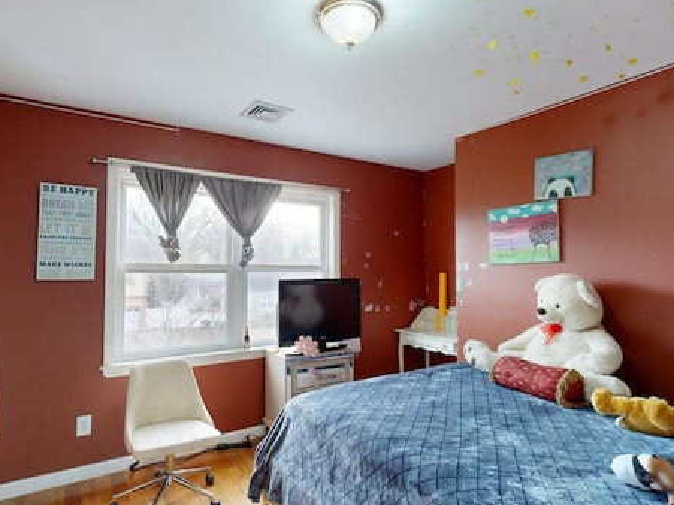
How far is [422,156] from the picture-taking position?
3864 mm

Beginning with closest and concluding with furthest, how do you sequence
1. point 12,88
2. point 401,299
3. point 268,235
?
point 12,88
point 268,235
point 401,299

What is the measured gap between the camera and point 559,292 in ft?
7.86

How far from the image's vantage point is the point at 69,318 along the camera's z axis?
8.55 feet

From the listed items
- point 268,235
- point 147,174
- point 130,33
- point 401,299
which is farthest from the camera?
point 401,299

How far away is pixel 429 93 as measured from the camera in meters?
2.52

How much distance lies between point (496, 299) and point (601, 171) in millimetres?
1029

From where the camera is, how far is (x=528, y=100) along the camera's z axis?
264cm

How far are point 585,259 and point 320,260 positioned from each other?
6.73 ft

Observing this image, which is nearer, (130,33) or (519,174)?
(130,33)

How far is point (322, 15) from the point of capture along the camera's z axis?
5.59 ft

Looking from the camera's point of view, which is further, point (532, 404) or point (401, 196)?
point (401, 196)

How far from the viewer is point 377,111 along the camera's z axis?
2787 mm

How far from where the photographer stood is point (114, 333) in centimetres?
278

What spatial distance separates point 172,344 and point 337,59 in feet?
7.38

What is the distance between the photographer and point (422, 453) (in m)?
1.47

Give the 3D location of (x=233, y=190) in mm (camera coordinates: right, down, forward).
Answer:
(-796, -475, 3227)

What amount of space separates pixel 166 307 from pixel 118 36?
1.83 metres

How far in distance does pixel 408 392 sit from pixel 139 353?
1913mm

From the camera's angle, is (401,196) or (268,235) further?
(401,196)

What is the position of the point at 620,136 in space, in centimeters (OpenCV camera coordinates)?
(157, -64, 239)

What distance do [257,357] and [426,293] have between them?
1875 millimetres

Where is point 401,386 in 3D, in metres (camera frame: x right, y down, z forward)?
(0.34, 0.72, 2.26)
